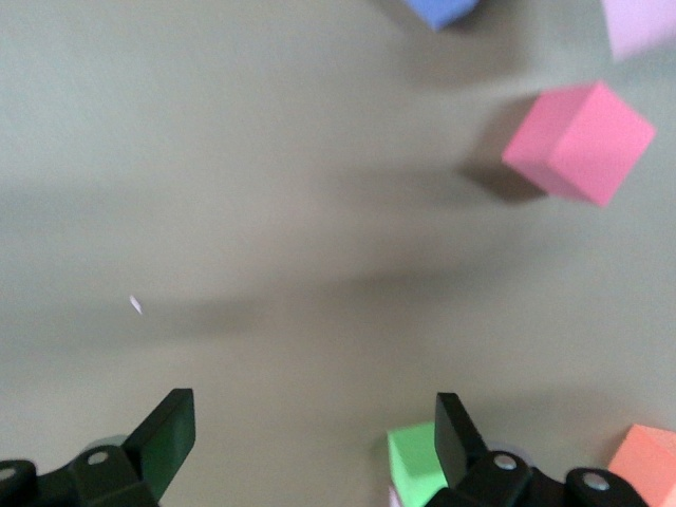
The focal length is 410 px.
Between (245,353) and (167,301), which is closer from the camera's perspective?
(167,301)

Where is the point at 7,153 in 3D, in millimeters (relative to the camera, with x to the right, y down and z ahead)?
(-220, -69, 268)

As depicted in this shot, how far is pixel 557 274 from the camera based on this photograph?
1.205ft

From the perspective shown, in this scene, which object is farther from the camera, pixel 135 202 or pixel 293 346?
pixel 293 346

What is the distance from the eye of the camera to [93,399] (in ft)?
1.065

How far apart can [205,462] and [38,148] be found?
0.280 metres

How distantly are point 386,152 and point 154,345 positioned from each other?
0.770 feet

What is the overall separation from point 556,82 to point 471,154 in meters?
0.087

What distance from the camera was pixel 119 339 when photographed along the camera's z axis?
0.315 m

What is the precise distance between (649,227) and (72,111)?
1.559 ft

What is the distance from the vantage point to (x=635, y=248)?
0.375 meters

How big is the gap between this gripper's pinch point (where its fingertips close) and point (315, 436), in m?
0.230

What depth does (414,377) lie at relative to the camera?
371 millimetres

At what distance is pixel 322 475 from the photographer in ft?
1.261

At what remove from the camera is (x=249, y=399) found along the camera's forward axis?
34.9 centimetres

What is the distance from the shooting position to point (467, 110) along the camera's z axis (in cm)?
31.2

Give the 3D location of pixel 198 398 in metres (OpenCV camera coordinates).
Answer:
(-0.120, 0.117, 0.340)

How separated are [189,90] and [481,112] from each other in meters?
0.214

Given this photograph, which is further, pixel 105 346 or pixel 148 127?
pixel 105 346

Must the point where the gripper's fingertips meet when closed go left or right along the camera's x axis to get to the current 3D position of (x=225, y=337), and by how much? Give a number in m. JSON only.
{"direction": "left", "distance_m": 0.083}

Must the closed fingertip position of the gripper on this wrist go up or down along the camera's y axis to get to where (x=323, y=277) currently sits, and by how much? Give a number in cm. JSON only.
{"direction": "up", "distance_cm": 4.7}

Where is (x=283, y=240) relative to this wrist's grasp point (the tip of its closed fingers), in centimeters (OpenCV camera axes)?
(-3.4, -7.6, 15.1)

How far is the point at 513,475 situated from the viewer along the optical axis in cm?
9.9

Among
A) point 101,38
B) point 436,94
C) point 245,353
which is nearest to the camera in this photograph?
point 101,38

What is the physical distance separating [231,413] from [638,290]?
39.4 cm

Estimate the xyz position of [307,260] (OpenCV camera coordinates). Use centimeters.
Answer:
(-2.6, 0.2, 32.3)

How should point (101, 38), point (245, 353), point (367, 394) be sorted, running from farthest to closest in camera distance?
point (367, 394) → point (245, 353) → point (101, 38)
